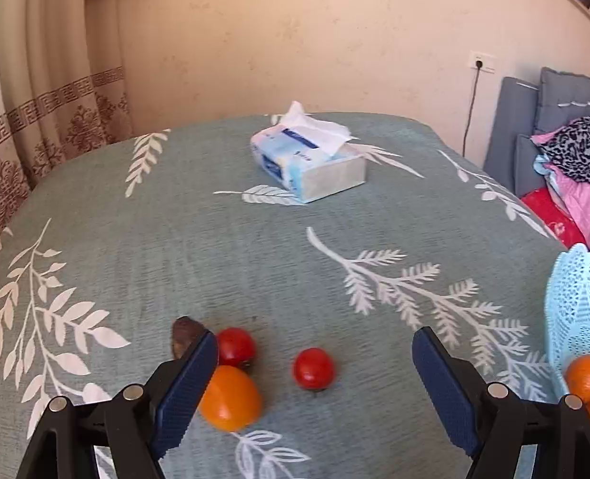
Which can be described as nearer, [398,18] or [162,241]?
[162,241]

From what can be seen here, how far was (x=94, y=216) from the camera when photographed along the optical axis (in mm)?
314

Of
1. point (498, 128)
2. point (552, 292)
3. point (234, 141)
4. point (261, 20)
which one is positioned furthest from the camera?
point (498, 128)

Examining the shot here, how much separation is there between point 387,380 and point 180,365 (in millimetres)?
140

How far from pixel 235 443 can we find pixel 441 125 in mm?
1434

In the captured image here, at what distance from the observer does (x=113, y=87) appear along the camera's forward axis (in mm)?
773

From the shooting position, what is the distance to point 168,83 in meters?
0.886

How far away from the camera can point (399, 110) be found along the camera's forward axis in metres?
1.117

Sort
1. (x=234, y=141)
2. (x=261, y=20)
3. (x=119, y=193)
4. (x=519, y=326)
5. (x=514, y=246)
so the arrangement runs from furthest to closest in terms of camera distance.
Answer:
(x=261, y=20), (x=234, y=141), (x=119, y=193), (x=514, y=246), (x=519, y=326)

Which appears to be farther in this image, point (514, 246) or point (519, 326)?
point (514, 246)

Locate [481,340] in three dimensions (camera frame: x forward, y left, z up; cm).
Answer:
(18.4, -14.4, -7.7)

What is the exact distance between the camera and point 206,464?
129 millimetres

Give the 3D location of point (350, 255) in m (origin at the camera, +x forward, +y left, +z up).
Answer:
(0.258, -0.049, -0.014)

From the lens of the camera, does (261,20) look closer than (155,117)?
Yes

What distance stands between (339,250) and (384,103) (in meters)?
1.061

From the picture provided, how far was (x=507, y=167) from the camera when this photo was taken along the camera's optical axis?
1179 millimetres

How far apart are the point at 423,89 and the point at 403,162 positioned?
3.106 feet

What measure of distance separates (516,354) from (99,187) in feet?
1.753

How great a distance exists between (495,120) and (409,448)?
63.60 inches

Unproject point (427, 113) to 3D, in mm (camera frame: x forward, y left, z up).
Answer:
(1140, -585, 578)

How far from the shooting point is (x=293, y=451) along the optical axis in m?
0.138

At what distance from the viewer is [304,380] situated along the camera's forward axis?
159 millimetres

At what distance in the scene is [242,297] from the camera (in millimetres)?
226
